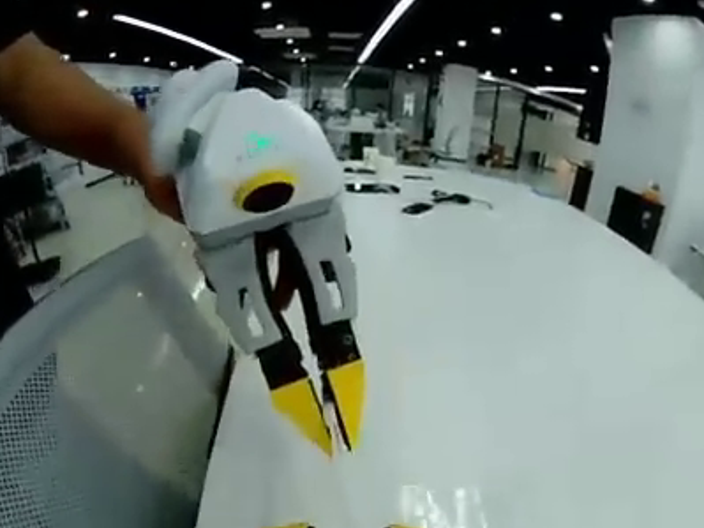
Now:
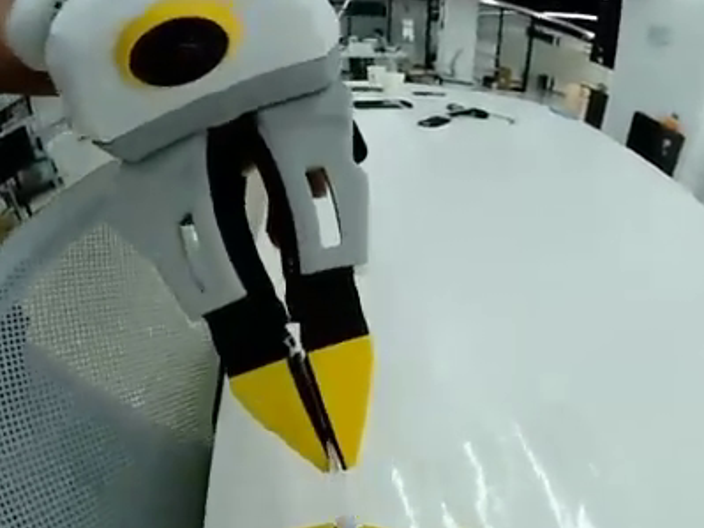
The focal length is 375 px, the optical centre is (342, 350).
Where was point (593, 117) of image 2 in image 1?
[578, 194]
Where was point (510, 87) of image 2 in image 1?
[503, 164]
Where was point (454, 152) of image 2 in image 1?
[436, 236]
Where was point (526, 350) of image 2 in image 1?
[478, 415]
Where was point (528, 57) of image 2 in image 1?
[521, 133]
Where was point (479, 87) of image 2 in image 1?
[472, 165]
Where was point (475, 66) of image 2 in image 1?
[470, 142]
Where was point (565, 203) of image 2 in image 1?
[533, 286]
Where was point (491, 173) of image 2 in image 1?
[467, 259]
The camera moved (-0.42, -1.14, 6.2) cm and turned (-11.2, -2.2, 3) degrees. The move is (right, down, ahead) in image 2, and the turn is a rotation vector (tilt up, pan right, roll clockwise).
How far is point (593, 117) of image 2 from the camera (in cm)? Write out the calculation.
Match in image 1: (578, 194)
Lens distortion: too large to triangulate
Depth by eye ~ 214.1 cm
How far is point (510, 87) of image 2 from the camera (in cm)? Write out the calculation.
Match in image 1: (503, 164)
Lens distortion: too large to triangulate
Depth by eye ~ 432.6 cm
